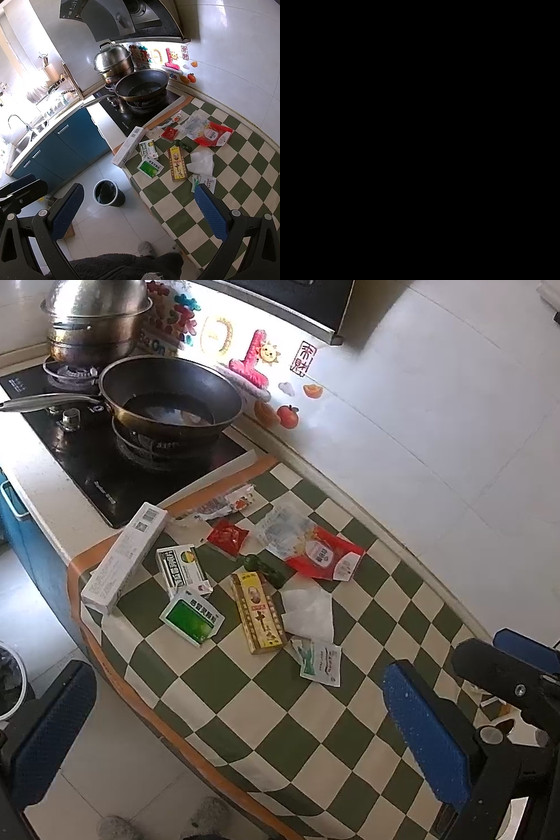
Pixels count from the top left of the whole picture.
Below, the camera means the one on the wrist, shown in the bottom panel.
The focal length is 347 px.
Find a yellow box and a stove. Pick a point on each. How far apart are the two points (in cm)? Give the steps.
Yellow box: at (257, 612), depth ≈ 53.6 cm
Stove: at (123, 460), depth ≈ 66.0 cm
Difference across the image ≈ 39.3 cm
Depth difference = 66.0 - 53.6 = 12.4 cm
Straight-line distance = √(difference across the image² + depth difference²) = √(39.3² + 12.4²) = 41.2 cm
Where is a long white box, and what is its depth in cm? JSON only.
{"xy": [123, 558], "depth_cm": 49.6}
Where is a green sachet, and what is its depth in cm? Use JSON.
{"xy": [192, 621], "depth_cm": 50.0}
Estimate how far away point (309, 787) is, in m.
0.41
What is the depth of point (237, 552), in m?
0.61
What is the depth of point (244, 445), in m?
0.80
